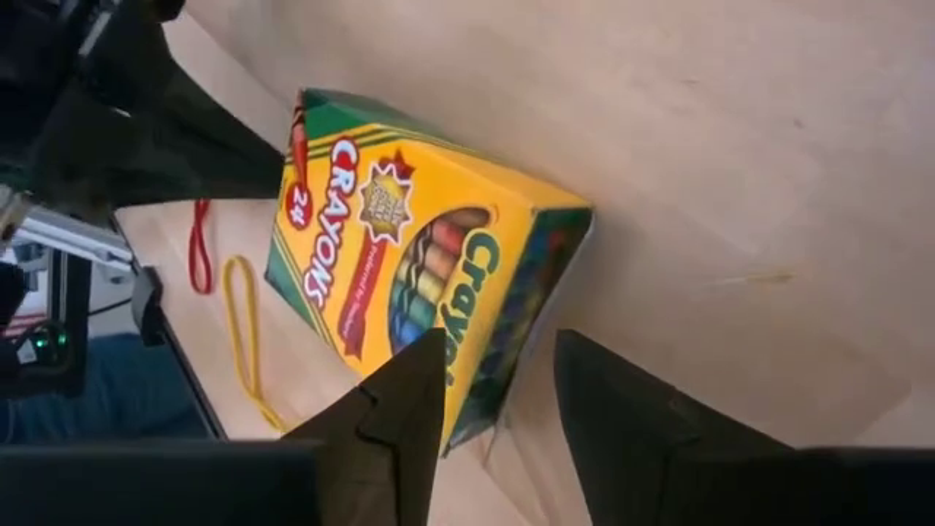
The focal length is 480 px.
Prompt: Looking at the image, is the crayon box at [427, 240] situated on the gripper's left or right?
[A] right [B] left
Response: [B] left

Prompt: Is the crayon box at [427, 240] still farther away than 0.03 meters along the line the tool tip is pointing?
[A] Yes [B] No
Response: [B] No

